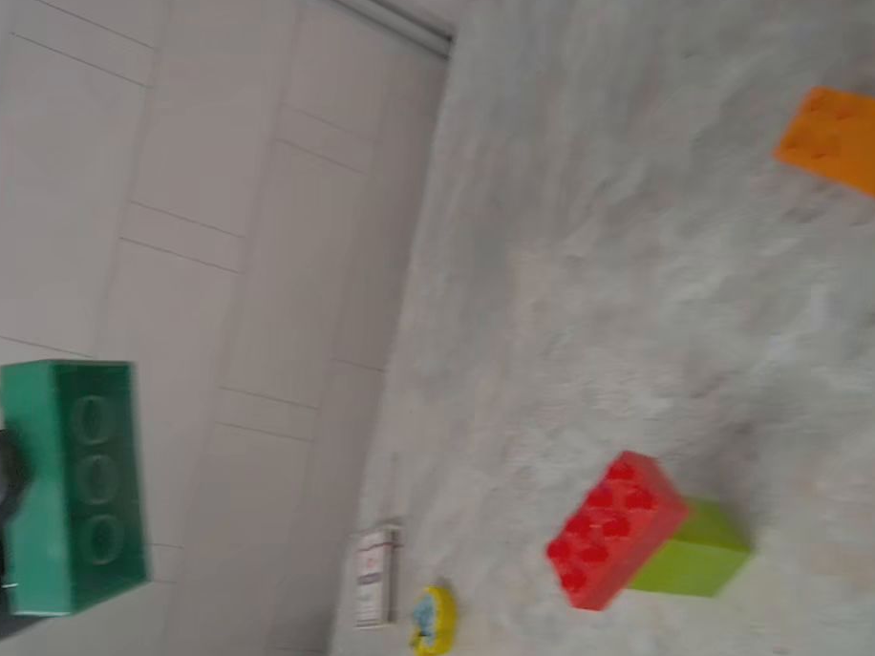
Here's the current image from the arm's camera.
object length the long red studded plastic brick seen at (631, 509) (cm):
7.0
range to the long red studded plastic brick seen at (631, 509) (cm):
28.0
